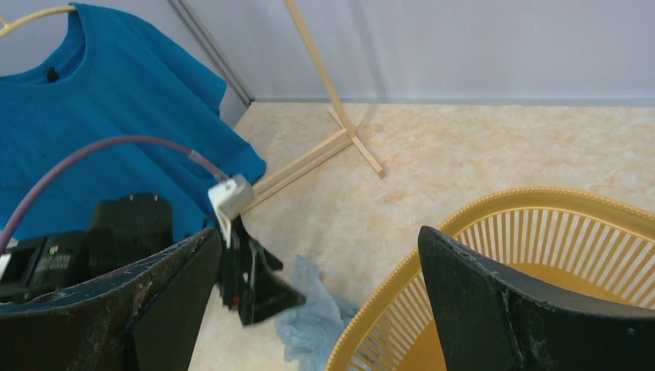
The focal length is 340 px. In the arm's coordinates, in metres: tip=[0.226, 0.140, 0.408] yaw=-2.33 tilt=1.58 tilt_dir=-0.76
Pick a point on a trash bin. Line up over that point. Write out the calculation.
Trash bin: at (569, 236)
Spot straight below the gripper: (382, 319)
Gap right in the image ≈ 0.138 m
Gap up in the image ≈ 0.048 m
Image right, in the arm's axes = (cos(yaw), sin(yaw)) = (cos(-2.33), sin(-2.33)) = (-0.688, -0.725)
Image up, in the arm's axes = (-sin(yaw), cos(yaw)) = (0.725, -0.688)
Move = gap right × image right + gap up × image up = 0.138 × (-0.688, -0.725) + 0.048 × (0.725, -0.688) = (-0.060, -0.133) m
Target = tip + move = (0.226, 0.140) + (-0.060, -0.133) = (0.166, 0.007) m
Distance to move = √((-0.060)² + (-0.133)²) = 0.146 m
Already lined up (within 0.02 m)? 0.146 ≥ 0.02, so no
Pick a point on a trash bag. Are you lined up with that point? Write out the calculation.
Trash bag: at (310, 325)
Spot straight below the gripper: (382, 319)
Gap right in the image ≈ -0.156 m
Gap up in the image ≈ 0.084 m
Image right, in the arm's axes = (cos(yaw), sin(yaw)) = (cos(-2.33), sin(-2.33)) = (-0.688, -0.725)
Image up, in the arm's axes = (-sin(yaw), cos(yaw)) = (0.725, -0.688)
Move = gap right × image right + gap up × image up = -0.156 × (-0.688, -0.725) + 0.084 × (0.725, -0.688) = (0.168, 0.055) m
Target = tip + move = (0.226, 0.140) + (0.168, 0.055) = (0.394, 0.195) m
Distance to move = √(0.168² + 0.055²) = 0.177 m
Lined up (within 0.02 m)? 0.177 ≥ 0.02, so no
